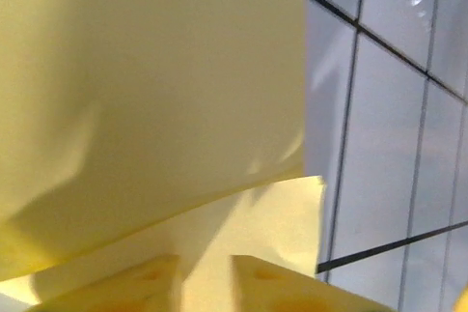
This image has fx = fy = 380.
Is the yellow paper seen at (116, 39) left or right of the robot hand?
left
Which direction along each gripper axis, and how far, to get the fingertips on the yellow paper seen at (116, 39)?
left 19 mm; up 54 mm; forward 12 mm
